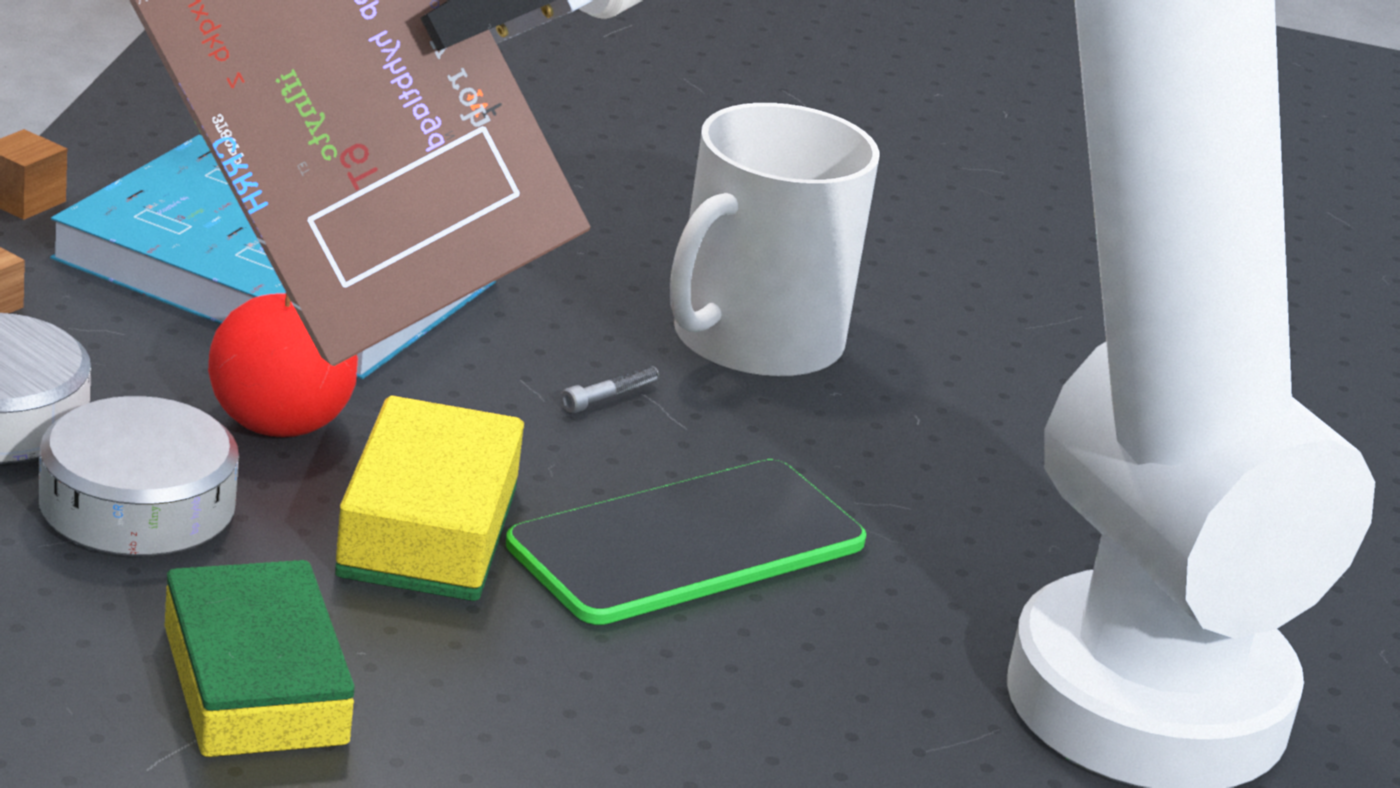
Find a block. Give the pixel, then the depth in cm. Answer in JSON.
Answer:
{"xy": [31, 174], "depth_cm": 151.3}

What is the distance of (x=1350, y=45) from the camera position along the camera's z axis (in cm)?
197.1

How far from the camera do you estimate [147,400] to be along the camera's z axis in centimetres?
131.9

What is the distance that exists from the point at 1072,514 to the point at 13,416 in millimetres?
492

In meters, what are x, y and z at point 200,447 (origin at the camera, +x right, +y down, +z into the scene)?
(-0.218, 0.023, 1.291)

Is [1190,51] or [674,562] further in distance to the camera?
[674,562]

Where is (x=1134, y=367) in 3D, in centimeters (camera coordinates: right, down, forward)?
(16.9, -1.0, 115.0)

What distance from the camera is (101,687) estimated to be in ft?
3.91

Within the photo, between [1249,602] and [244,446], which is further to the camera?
[244,446]

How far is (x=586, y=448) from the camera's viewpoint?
1401mm

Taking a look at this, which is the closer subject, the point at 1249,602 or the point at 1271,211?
the point at 1271,211

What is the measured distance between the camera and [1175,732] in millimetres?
1208

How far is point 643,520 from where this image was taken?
4.389 feet

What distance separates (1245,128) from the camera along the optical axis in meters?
1.07

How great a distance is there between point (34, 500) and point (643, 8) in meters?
0.69

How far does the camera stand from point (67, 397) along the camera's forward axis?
4.337 ft

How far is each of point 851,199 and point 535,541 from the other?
257 millimetres

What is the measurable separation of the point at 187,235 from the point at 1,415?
0.20 meters

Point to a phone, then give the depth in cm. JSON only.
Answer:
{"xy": [683, 541], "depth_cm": 132.7}
